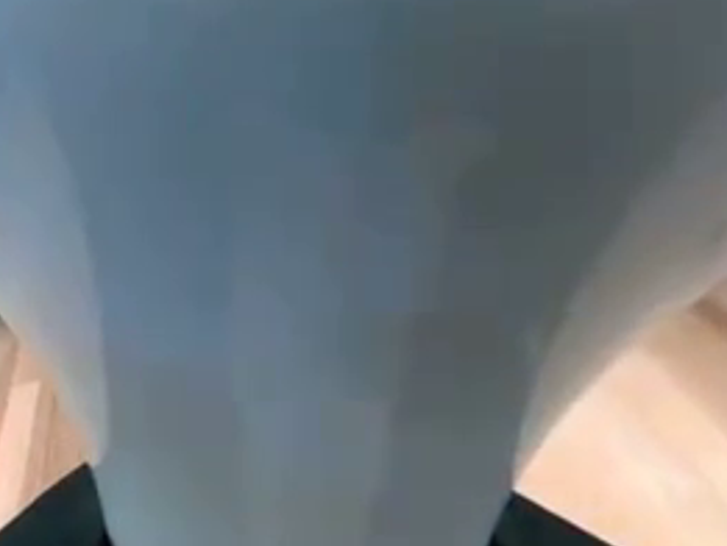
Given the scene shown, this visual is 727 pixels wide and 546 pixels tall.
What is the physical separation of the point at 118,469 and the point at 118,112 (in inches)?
1.30

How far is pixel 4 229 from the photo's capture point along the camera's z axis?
0.190 ft

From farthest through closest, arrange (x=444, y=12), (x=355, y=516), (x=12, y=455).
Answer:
1. (x=12, y=455)
2. (x=355, y=516)
3. (x=444, y=12)

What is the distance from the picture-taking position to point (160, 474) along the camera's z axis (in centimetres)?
6.9

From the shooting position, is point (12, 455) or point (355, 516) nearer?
point (355, 516)

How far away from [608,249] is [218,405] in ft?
0.091

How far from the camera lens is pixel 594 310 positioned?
0.212ft

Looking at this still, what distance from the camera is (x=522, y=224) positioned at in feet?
0.189

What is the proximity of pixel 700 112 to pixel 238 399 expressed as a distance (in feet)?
0.110

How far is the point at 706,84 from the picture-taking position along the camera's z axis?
5.5 centimetres

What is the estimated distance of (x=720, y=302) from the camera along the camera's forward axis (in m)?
0.459

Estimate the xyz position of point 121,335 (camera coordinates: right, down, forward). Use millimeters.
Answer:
(-17, 4, 62)

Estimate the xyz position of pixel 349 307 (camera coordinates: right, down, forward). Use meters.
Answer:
(-0.001, 0.002, 0.059)

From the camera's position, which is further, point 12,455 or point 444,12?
point 12,455

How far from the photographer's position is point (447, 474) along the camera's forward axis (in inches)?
2.76

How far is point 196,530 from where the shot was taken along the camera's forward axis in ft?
0.233

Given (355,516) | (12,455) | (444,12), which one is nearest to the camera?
(444,12)

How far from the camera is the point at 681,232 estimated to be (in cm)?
6.2

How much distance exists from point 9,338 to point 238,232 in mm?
503

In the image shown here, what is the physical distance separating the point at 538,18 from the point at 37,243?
0.109 ft

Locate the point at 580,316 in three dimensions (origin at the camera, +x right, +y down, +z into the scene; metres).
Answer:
(0.014, 0.003, 0.065)
